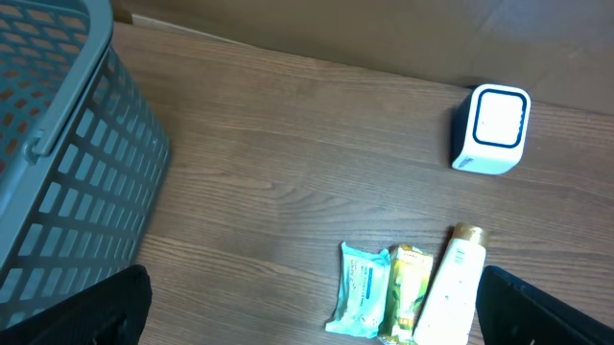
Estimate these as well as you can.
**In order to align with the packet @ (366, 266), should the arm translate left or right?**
For alignment with the packet @ (366, 266), the direction of travel is right.

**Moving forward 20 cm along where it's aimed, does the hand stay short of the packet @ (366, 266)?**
yes

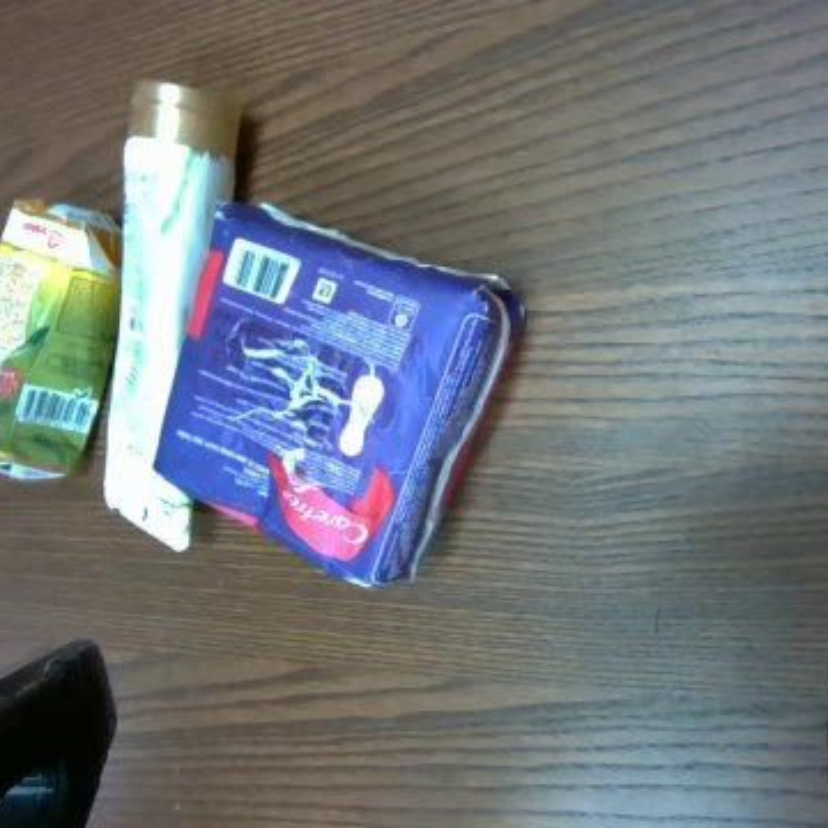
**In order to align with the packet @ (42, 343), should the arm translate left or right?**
For alignment with the packet @ (42, 343), the direction of travel is left.

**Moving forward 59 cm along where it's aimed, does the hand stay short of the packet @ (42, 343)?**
no

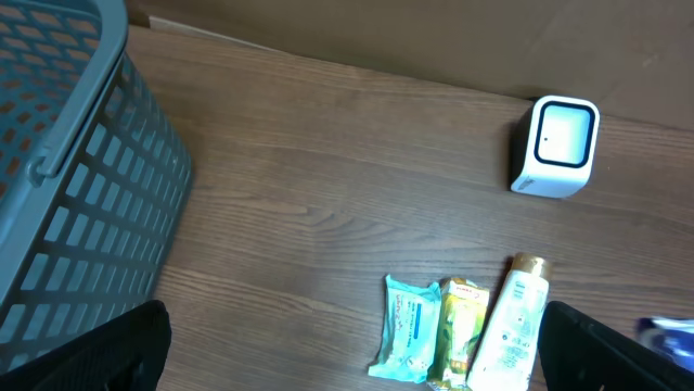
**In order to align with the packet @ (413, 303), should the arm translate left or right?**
For alignment with the packet @ (413, 303), the direction of travel is right.

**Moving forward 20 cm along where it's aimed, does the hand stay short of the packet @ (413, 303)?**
yes

